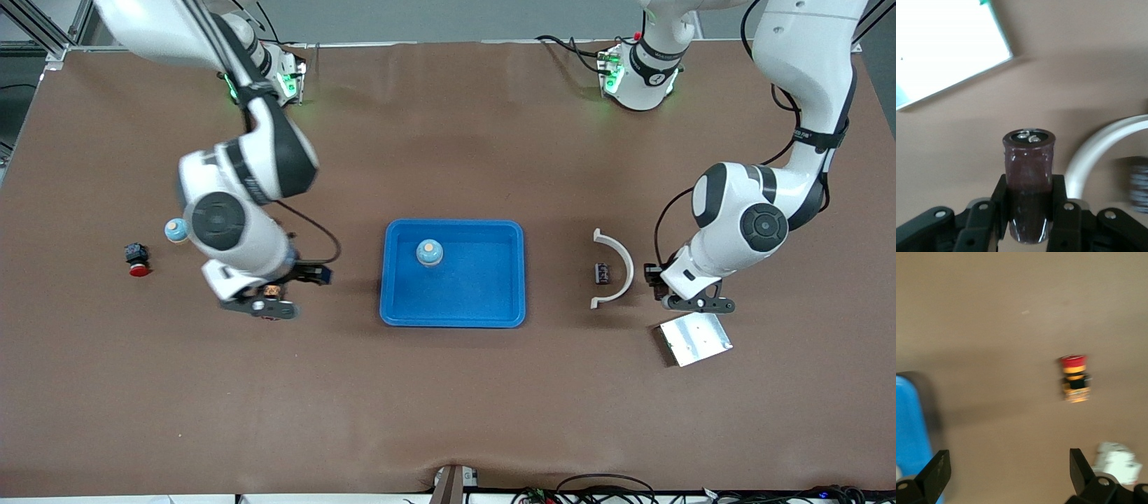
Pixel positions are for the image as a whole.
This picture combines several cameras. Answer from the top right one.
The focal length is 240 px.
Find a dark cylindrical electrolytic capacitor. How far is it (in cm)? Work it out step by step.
Location: (1028, 183)
Edge pixels: (1007, 186), (1051, 186)
Apparent size = 1051 - 1007 = 44 px
True size ≈ 2.5 cm
Depth = focal length · true size / apparent size = 240 · 2.5 / 44 = 13.6 cm
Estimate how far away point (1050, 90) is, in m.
0.226
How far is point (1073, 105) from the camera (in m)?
0.229
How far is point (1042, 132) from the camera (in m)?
0.139
